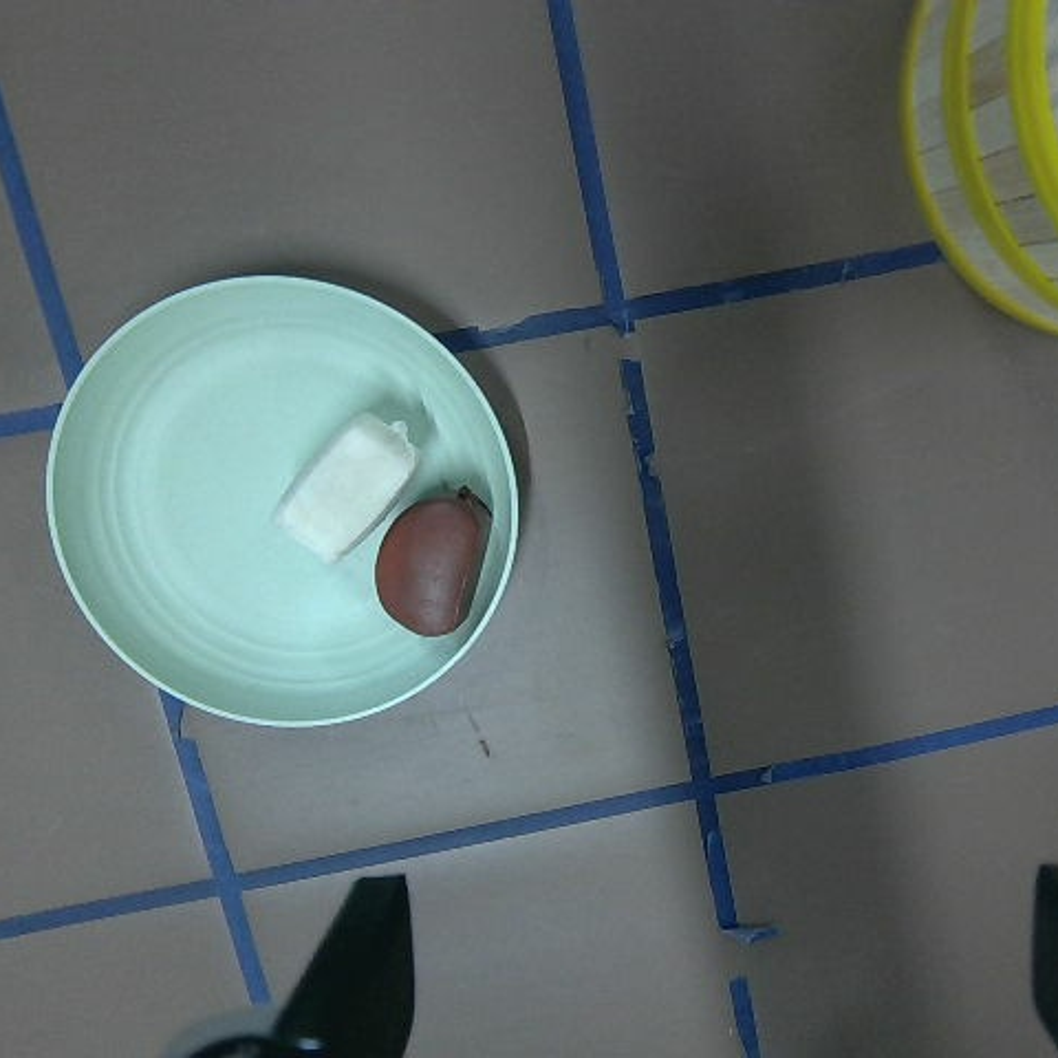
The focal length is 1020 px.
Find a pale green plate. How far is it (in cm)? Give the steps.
Location: (206, 402)
Edge pixels: (47, 501), (516, 501)
Apparent size = 516 - 47 = 469 px
Real size: about 19.9 cm
Depth = focal length * real size / apparent size = 1020 * 19.9 / 469 = 43.3 cm
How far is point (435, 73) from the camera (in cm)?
43.6
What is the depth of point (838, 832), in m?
0.528
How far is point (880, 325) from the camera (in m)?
0.474
